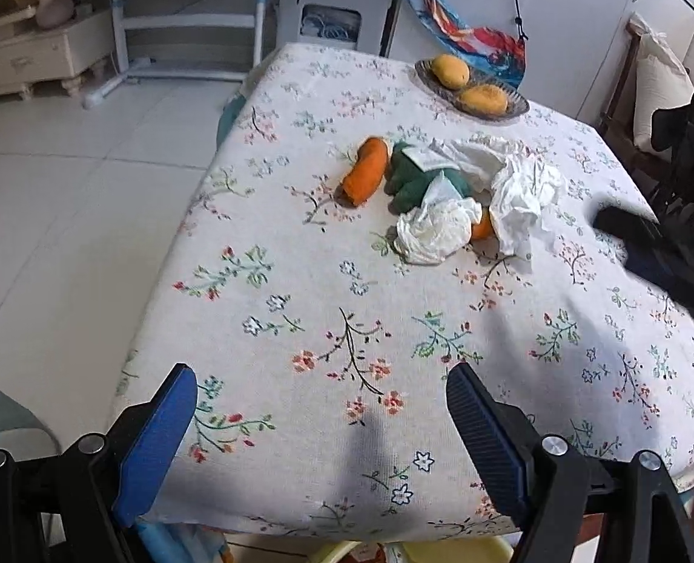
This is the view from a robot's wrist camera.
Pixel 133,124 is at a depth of 0.974 m.
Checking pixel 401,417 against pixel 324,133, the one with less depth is pixel 401,417.
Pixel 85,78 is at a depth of 1.096 m.
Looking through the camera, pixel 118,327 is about 0.593 m away.
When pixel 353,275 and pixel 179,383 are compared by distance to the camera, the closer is pixel 179,383.
